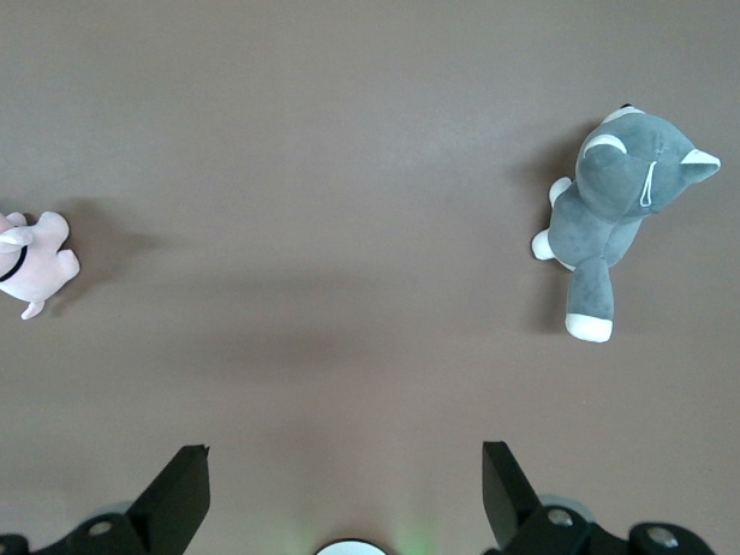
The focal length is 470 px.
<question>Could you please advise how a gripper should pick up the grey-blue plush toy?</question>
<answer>Grip it gently around the middle of its body, rather than pulling on the thin loop on its head.</answer>
<question>For the log: distance between the dog plush located at (614, 213) and the spot at (712, 459) (m)? Format: JSON</question>
<answer>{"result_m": 0.453}</answer>
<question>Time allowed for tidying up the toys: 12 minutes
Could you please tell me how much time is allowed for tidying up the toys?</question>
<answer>12 minutes</answer>
<question>Please report the distance between the lens and the pale plush located at (27, 261). (Unit: m) Format: JSON</question>
<answer>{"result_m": 0.585}</answer>
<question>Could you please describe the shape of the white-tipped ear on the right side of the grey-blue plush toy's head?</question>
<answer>The ear is roughly triangular, with a slightly rounded tip.</answer>
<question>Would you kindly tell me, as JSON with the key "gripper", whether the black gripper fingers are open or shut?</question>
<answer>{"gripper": "open"}</answer>
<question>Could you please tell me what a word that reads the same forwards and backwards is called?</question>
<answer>A word that reads the same forwards and backwards is called a palindrome.</answer>
